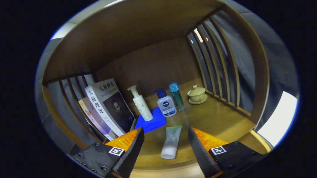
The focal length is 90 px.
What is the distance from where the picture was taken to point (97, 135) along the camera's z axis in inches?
10.41

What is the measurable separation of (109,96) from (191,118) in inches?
12.50

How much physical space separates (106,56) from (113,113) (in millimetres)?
261

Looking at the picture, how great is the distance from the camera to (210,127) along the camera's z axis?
0.698 feet

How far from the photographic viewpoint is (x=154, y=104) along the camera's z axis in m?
0.459

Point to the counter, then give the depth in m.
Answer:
(209,119), 0.242 m

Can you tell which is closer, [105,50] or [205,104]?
[105,50]

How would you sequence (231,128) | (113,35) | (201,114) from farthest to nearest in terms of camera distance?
(201,114)
(113,35)
(231,128)

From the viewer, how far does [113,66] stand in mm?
415

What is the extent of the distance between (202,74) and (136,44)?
0.334m

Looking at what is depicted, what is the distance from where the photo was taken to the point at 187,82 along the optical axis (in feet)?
1.429

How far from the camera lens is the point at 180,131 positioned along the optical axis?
0.800 feet

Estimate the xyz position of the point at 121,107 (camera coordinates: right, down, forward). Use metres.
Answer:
(-0.157, 0.085, 0.353)

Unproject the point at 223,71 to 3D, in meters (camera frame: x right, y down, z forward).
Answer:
(0.194, -0.065, 0.218)

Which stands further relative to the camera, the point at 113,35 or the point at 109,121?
the point at 109,121

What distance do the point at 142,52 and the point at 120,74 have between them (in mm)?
163

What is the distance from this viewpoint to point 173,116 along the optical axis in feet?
1.137

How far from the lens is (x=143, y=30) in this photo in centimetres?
22.6
